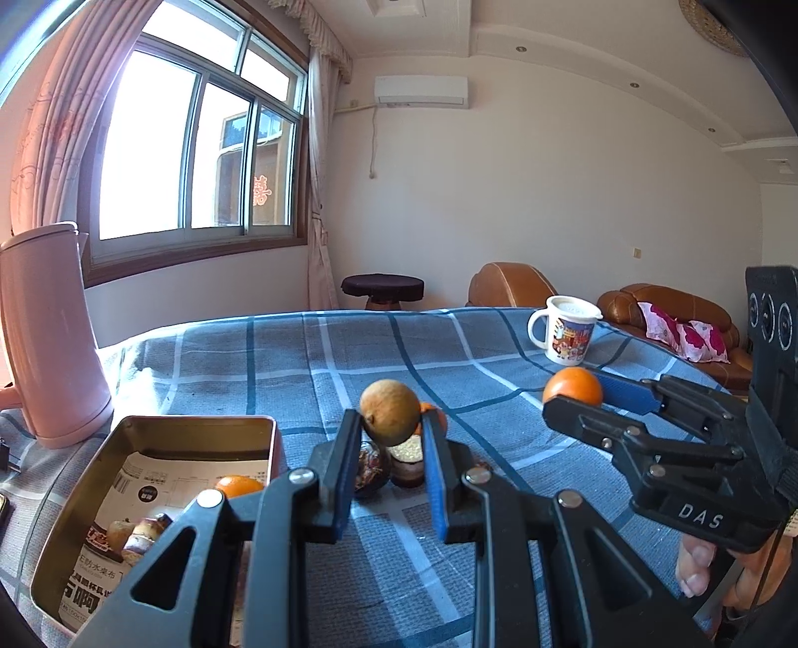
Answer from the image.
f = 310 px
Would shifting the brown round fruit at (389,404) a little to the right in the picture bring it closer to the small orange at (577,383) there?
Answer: yes
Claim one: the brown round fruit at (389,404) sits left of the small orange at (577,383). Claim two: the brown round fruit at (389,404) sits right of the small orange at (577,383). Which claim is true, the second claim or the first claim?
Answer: the first claim
